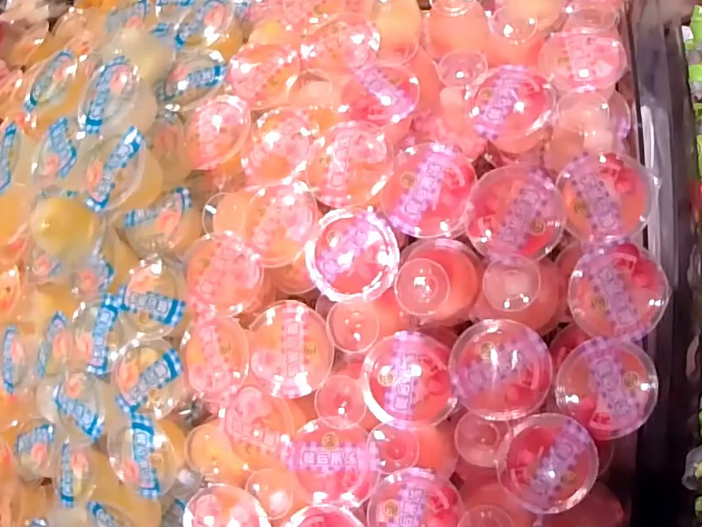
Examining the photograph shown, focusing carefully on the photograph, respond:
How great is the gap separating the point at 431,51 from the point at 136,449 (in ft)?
1.534

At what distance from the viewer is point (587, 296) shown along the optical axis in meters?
0.372

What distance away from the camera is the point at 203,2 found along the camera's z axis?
53.7cm

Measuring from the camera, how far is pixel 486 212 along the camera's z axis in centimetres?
40.4

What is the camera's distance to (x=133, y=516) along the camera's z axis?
17.72 inches

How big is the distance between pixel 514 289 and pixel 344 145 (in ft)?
0.580

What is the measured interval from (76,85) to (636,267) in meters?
0.520

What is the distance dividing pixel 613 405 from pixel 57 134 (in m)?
0.526

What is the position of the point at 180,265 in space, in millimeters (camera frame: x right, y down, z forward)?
(-149, 2, 473)

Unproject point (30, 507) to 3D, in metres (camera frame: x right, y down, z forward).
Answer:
(-0.384, 0.277, 0.528)

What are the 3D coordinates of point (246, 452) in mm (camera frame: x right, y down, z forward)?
(-89, 154, 437)

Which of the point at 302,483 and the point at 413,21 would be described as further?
the point at 413,21

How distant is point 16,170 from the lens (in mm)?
465

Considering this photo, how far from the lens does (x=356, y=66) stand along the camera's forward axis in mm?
477

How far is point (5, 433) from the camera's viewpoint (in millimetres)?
516

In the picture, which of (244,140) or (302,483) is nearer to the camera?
(302,483)

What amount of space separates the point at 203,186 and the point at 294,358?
0.735ft

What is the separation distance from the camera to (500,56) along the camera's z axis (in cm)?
48.0

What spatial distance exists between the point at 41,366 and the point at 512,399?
0.451m

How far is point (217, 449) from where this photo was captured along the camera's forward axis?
1.480 feet
